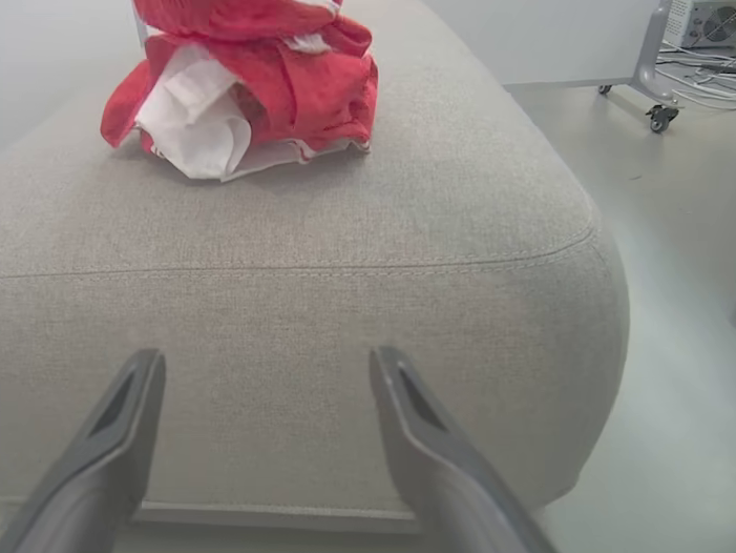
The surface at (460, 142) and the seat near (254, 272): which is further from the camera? the surface at (460, 142)
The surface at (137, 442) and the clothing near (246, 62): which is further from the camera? the clothing near (246, 62)
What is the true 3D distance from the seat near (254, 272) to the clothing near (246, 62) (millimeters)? about 125 millimeters
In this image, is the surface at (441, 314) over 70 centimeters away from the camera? no
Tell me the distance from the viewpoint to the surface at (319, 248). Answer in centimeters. about 32.2 centimeters
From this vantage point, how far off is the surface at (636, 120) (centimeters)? about 148.4 centimeters
